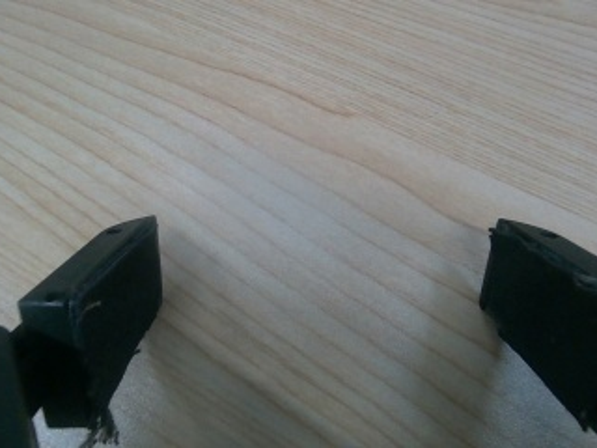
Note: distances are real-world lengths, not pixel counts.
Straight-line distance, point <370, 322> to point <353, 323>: 0.4 cm.
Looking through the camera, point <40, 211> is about 11.1 cm away.
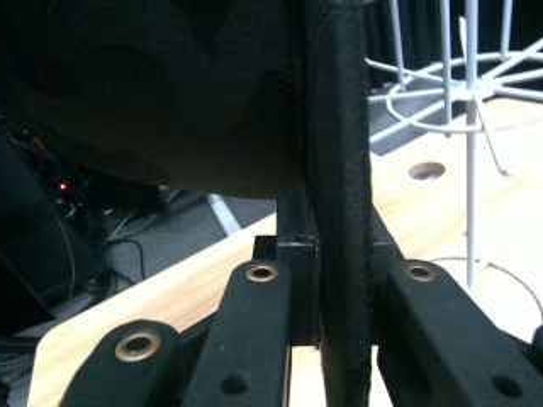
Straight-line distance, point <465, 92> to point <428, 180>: 30.0 cm.
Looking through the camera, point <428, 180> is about 49.0 cm away.
